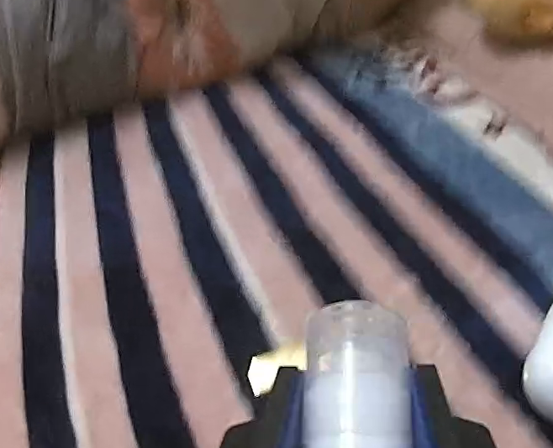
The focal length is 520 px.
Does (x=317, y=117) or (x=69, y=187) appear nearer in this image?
(x=69, y=187)

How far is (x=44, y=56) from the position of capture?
18.86 inches

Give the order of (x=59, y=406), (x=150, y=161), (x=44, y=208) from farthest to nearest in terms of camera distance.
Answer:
(x=150, y=161) → (x=44, y=208) → (x=59, y=406)

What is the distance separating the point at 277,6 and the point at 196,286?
361 millimetres

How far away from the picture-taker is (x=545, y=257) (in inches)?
13.91

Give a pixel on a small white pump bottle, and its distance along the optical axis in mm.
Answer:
(356, 433), 90 mm

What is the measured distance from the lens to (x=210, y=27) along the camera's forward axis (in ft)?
1.81

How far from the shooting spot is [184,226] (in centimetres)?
41.5

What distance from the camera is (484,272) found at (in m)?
0.35

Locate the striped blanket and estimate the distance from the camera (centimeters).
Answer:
(65, 282), 37.4 centimeters

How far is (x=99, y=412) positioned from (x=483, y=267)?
0.28m

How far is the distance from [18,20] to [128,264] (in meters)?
0.29

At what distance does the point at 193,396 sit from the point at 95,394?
0.06 metres

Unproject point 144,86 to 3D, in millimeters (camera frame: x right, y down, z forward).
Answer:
(-157, -159, 573)

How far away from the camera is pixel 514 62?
513 mm

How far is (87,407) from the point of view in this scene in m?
0.29

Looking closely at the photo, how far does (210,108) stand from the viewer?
1.884 ft

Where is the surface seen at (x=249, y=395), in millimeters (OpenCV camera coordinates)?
(-18, 99, 288)

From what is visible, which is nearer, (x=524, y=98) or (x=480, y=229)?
(x=480, y=229)
